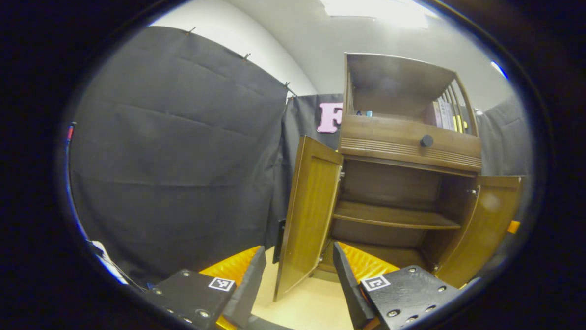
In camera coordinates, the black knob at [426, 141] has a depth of 13.3 inches.
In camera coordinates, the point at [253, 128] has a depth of 34.6 inches.
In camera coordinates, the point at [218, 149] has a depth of 27.6 inches.
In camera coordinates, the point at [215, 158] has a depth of 27.3 inches.
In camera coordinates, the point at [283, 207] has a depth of 39.9 inches.
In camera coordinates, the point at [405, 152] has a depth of 15.6 inches.
